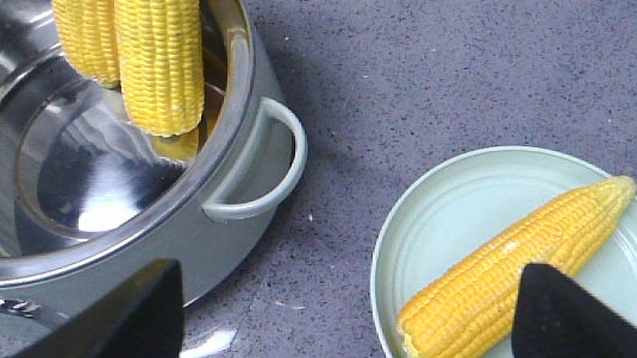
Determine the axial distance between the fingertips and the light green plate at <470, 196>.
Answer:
around 27.4 centimeters
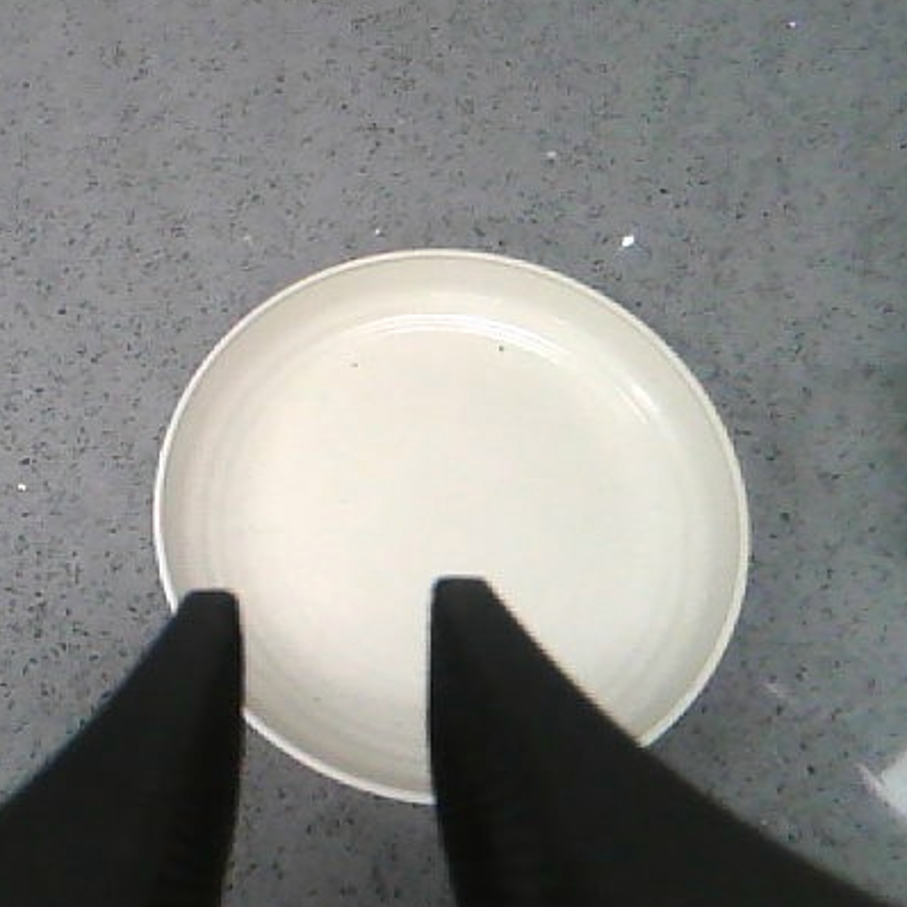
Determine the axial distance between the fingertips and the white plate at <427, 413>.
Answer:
around 27.2 centimeters
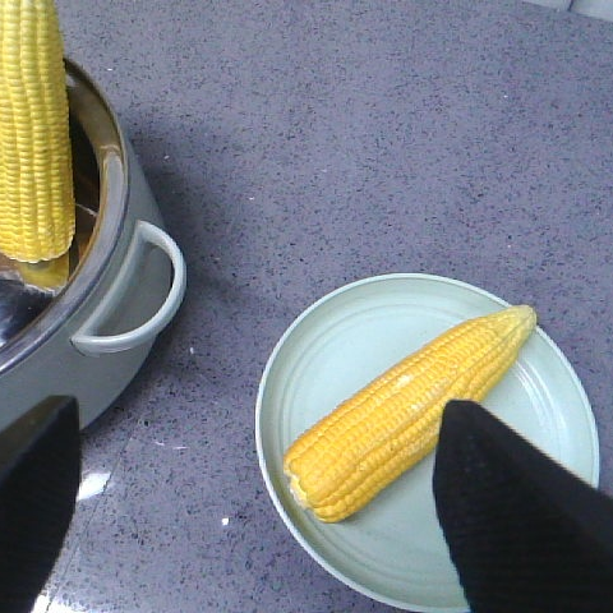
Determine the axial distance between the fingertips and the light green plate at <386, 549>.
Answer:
around 18.0 centimeters
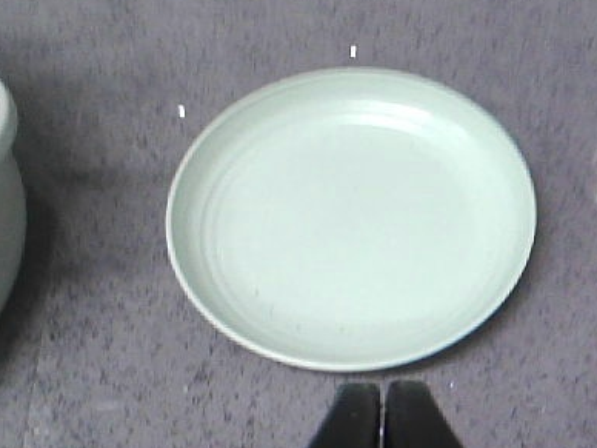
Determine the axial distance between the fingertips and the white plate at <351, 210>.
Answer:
around 30.4 centimeters
